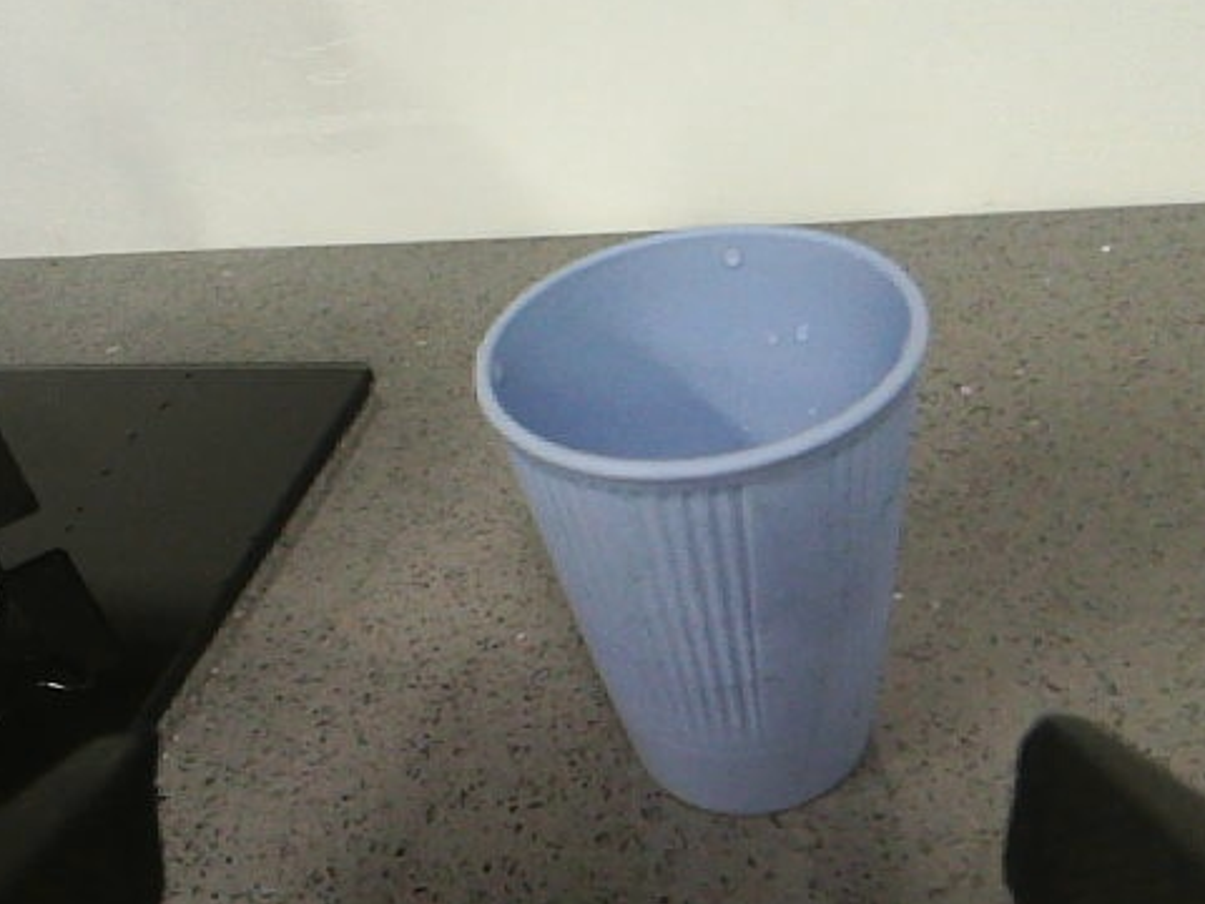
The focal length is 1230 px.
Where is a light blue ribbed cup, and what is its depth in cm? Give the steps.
Position in the image: (696, 392)
Edge pixels: (645, 768), (718, 230)
Apparent size = √((718 − 645)² + (768 − 230)²) = 543 px
Physical size ≈ 11.6 cm
Distance from the camera = focal length × physical size / apparent size = 1230 × 11.6 / 543 = 26.3 cm
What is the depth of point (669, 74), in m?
0.446
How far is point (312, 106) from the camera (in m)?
0.488
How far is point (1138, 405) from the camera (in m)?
0.356
